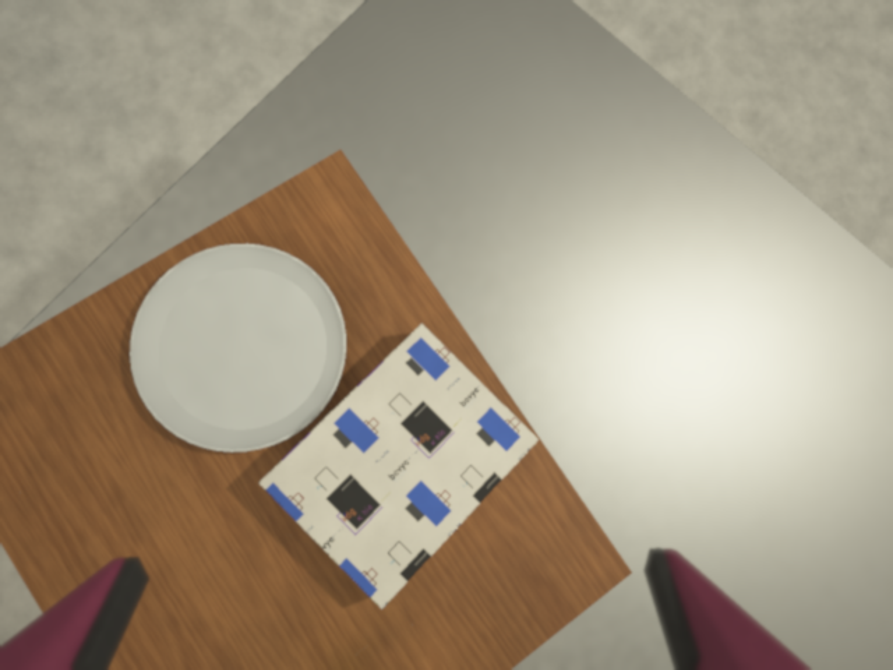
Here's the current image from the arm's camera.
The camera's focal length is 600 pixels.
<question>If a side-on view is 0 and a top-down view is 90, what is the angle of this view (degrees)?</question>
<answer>79</answer>
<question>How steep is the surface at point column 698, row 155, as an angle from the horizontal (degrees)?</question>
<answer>0</answer>
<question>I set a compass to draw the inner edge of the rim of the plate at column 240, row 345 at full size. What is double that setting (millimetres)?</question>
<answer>137</answer>
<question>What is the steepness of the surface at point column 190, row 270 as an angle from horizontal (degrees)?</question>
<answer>42</answer>
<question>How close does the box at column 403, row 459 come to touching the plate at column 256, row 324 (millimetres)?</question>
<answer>6</answer>
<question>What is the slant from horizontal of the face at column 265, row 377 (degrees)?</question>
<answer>0</answer>
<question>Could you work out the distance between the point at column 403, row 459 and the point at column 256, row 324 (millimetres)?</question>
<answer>141</answer>
